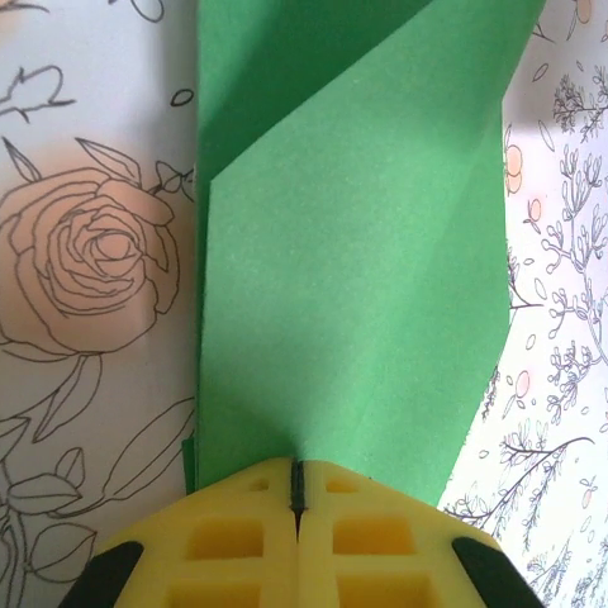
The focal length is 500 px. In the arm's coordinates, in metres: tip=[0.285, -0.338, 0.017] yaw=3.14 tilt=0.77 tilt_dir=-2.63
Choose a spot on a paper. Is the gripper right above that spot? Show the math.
Paper: pixel (36, 126)
Where the gripper would land: (284, 479)
Gap right in the picture ≈ -0.041 m
Gap up in the picture ≈ 0.061 m
Picture right, in the arm's axes = (cos(yaw), sin(yaw)) = (cos(3.14), sin(3.14)) = (-1.000, 0.002)
Picture up, in the arm's axes = (-sin(yaw), cos(yaw)) = (-0.002, -1.000)
Move = gap right · picture right + gap up · picture up = -0.041 · (-1.000, 0.002) + 0.061 · (-0.002, -1.000) = (0.041, -0.061) m
New position = tip + move = (0.285, -0.338) + (0.041, -0.061) = (0.326, -0.399) m
Length of the move = √(0.041² + (-0.061)²) = 0.073 m
Lined up (within 0.02 m)? 0.073 ≥ 0.02, so no
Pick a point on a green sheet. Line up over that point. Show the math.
Green sheet: pixel (354, 329)
Where the gripper would land: (284, 479)
Gap right in the picture ≈ 0.009 m
Gap up in the picture ≈ 0.030 m
Picture right, in the arm's axes = (cos(yaw), sin(yaw)) = (cos(3.14), sin(3.14)) = (-1.000, 0.002)
Picture up, in the arm's axes = (-sin(yaw), cos(yaw)) = (-0.002, -1.000)
Move = gap right · picture right + gap up · picture up = 0.009 · (-1.000, 0.002) + 0.030 · (-0.002, -1.000) = (-0.009, -0.030) m
New position = tip + move = (0.285, -0.338) + (-0.009, -0.030) = (0.276, -0.368) m
Length of the move = √((-0.009)² + (-0.030)²) = 0.031 m
Lined up to begin with (within 0.02 m)? 0.031 ≥ 0.02, so no
